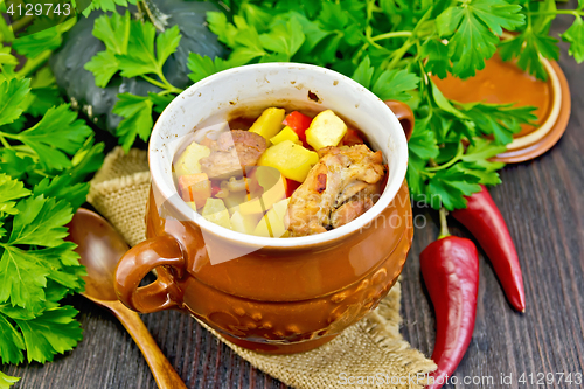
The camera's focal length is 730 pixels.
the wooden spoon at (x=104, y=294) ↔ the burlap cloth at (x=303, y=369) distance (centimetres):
10
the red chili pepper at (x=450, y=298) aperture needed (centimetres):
2
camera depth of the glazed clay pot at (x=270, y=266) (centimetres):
28
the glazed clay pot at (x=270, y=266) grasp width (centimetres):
11
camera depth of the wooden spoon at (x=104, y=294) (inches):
14
